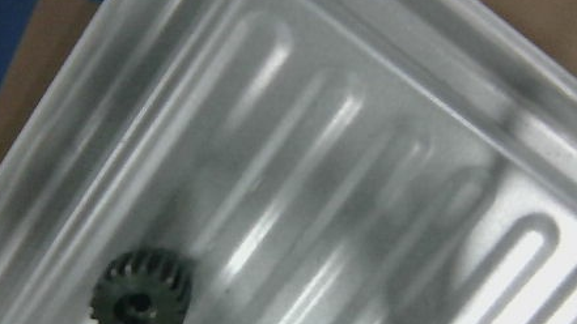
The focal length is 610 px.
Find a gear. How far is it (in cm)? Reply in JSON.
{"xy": [143, 291], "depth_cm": 13.7}
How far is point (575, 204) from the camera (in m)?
0.148
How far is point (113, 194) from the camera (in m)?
0.143
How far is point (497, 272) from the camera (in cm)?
15.2
